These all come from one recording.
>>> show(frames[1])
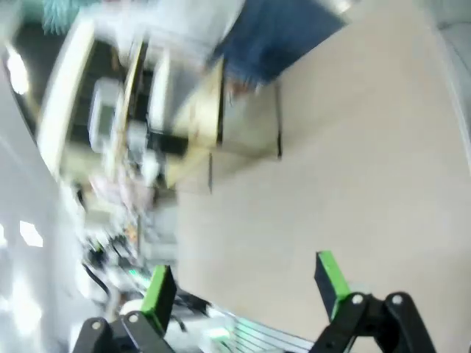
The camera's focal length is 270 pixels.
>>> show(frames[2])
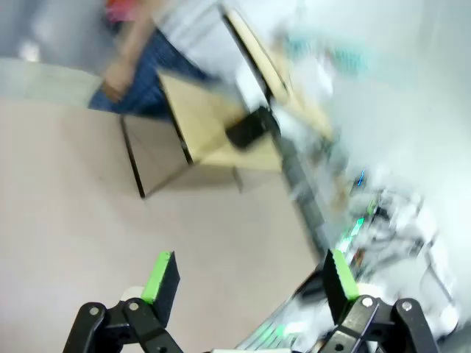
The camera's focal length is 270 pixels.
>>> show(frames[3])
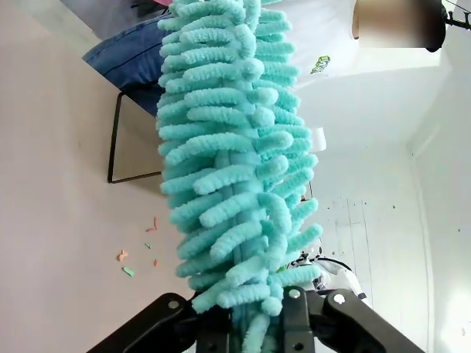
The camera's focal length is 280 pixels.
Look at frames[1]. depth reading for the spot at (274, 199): 60.2 centimeters
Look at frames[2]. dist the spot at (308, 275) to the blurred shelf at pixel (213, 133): 77.4 centimeters
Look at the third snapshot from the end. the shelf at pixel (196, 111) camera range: 65.8 centimeters
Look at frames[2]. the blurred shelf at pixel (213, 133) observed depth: 55.2 centimeters
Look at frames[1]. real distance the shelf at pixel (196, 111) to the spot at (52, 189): 565.9 centimeters
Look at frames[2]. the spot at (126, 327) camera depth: 8.9 centimeters
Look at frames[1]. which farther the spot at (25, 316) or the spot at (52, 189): The spot at (52, 189)
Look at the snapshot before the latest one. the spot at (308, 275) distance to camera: 103.4 centimeters
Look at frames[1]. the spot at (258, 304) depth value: 60.5 centimeters
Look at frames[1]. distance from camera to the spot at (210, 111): 56.1 centimeters
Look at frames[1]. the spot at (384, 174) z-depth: 35.7 centimeters
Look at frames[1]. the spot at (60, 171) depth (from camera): 518.5 centimeters
